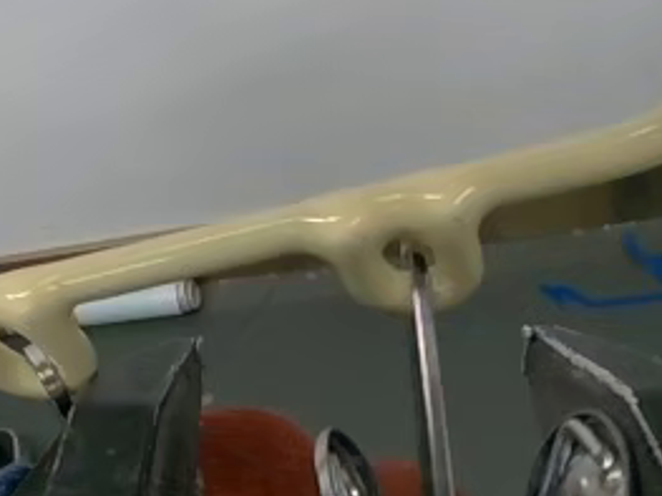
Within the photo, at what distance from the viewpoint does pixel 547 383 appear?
0.092 metres

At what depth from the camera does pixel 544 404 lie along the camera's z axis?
9.2 cm

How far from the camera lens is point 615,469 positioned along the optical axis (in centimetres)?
7.8

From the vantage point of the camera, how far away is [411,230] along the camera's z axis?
107 millimetres

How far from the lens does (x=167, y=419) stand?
0.080 m

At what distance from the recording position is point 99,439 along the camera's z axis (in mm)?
76

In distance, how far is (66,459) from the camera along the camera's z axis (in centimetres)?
7.4
